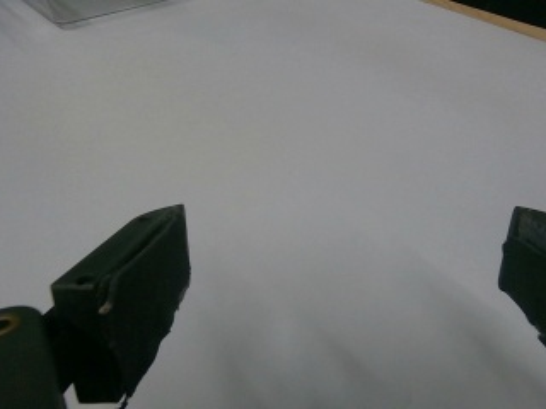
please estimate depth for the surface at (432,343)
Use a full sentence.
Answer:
The surface at (432,343) has a depth from the camera of 0.135 m.
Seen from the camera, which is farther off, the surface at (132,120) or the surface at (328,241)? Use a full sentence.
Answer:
Ranking the surface at (132,120) and the surface at (328,241) by depth, the farther comes out as the surface at (132,120).
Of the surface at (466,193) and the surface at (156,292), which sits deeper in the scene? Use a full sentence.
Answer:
Of the surface at (466,193) and the surface at (156,292), the one sitting further away is the surface at (466,193).
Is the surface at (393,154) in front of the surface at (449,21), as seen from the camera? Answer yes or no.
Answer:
yes
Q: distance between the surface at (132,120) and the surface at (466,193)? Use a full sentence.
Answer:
In the real scene, the surface at (132,120) and the surface at (466,193) are separated by 0.206 m, point to point.
